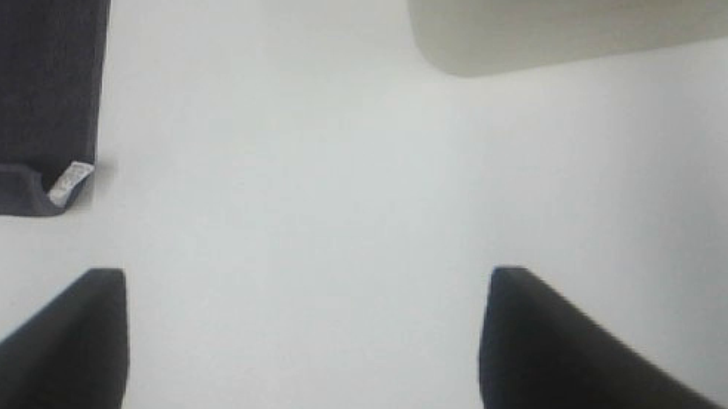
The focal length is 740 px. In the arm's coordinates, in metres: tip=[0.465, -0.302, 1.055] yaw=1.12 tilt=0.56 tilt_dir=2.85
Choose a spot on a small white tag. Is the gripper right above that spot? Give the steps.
Small white tag: at (71, 180)
Where the gripper would land: (342, 284)
Offset right in the picture ≈ -0.158 m
Offset up in the picture ≈ 0.060 m
Picture right, in the arm's axes = (cos(yaw), sin(yaw)) = (cos(1.12), sin(1.12)) = (0.436, 0.900)
Picture up, in the arm's axes = (-sin(yaw), cos(yaw)) = (-0.900, 0.436)
Move = offset right × picture right + offset up × picture up = -0.158 × (0.436, 0.900) + 0.060 × (-0.900, 0.436) = (-0.123, -0.116) m
Target = tip + move = (0.465, -0.302) + (-0.123, -0.116) = (0.342, -0.418) m
Distance to move = √((-0.123)² + (-0.116)²) = 0.169 m
Lined up (within 0.02 m)? 0.169 ≥ 0.02, so no
